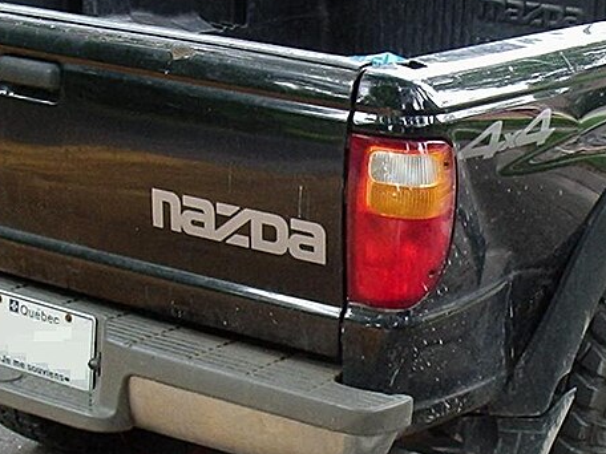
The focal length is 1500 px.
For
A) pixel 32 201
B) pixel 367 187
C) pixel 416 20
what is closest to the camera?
pixel 367 187

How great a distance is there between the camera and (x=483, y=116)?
2962 mm

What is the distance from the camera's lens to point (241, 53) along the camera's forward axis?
3034 mm

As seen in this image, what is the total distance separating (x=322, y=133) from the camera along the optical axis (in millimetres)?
2900

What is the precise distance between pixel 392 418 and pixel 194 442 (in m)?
0.45

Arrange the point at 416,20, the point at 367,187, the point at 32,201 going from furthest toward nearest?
the point at 416,20, the point at 32,201, the point at 367,187

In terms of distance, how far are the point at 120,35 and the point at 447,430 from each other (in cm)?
110

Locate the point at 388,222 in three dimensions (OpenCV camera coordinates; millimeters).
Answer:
(164, -9, 2873)

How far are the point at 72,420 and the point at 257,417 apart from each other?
474mm

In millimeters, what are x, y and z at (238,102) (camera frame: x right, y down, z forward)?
(-128, -248, 3007)

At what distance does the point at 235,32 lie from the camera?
522cm

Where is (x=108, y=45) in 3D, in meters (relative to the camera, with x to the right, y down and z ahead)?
(-0.41, -0.38, 3.18)

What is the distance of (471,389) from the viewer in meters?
3.09

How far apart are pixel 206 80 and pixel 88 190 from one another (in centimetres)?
43

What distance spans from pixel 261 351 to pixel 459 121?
64 cm

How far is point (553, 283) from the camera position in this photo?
3.29m

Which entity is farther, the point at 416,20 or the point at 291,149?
the point at 416,20

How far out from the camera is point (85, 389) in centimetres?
325

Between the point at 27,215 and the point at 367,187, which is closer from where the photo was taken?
the point at 367,187

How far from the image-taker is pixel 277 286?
3.05m

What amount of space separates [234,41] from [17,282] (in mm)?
815

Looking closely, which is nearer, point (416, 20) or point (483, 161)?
point (483, 161)

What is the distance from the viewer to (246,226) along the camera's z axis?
10.0ft
